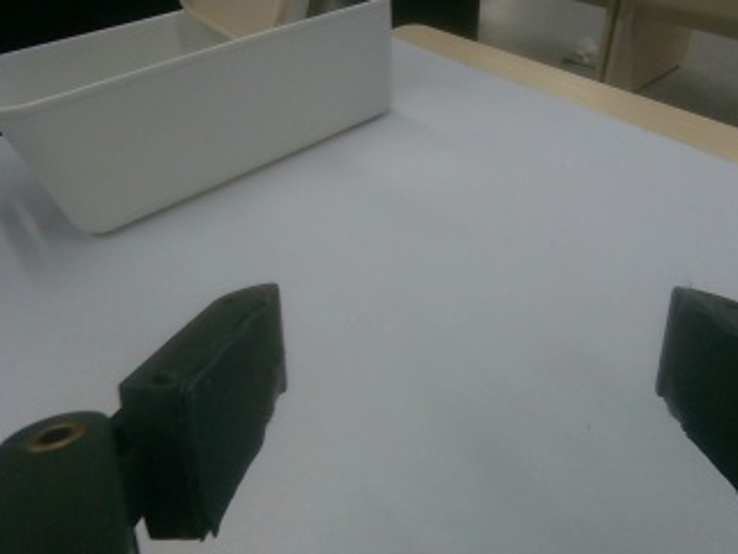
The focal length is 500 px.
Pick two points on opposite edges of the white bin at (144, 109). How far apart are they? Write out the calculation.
True size ≈ 25.6 cm
Opposite edges: (18, 151), (387, 60)
Size in pixels = √((387 - 18)² + (151 - 60)²) = 380 px
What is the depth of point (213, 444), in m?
0.070
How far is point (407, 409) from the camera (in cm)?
23.0
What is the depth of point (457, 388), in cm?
23.7
